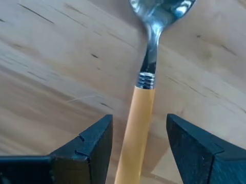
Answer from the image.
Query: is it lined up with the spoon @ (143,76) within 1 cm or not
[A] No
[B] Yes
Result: A
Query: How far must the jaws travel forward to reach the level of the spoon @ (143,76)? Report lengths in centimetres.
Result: 0.6 cm
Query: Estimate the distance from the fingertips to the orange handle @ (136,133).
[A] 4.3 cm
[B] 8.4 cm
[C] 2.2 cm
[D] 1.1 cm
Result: D
